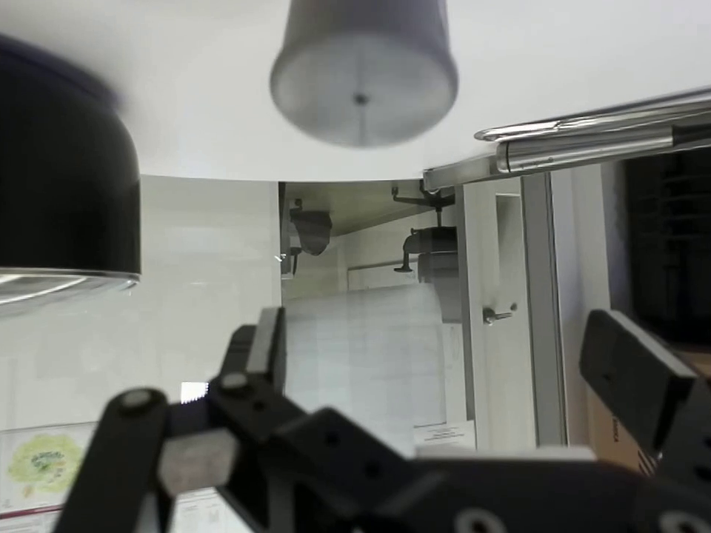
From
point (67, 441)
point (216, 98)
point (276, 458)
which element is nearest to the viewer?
point (276, 458)

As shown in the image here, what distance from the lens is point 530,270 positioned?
0.876 m

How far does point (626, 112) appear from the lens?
374 mm

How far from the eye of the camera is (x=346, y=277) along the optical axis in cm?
389.3

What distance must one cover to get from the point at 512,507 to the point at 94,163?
0.268 metres

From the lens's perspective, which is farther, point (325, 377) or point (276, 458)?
point (325, 377)

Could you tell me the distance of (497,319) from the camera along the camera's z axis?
11.031 feet

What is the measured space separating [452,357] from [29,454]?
2.495m

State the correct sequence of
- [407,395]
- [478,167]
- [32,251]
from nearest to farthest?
[32,251], [478,167], [407,395]

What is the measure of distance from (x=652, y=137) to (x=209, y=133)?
313 millimetres

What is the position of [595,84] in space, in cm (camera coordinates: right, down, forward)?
(14.3, -10.9, 33.2)

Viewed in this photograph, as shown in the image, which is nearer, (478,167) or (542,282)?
(478,167)

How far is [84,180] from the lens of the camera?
10.62 inches

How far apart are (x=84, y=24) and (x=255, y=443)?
0.221 meters

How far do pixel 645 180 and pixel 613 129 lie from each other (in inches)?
16.85

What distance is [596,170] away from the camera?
2.595 ft

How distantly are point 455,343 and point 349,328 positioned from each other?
2.233 feet

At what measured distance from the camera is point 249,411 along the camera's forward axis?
10.6cm

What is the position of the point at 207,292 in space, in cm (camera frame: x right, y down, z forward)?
(-49.6, 8.8, 178.9)

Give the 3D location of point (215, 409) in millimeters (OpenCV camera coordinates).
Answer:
(-28, 29, 108)

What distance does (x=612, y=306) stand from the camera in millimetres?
802

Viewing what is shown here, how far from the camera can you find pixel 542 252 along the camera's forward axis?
2.783 ft
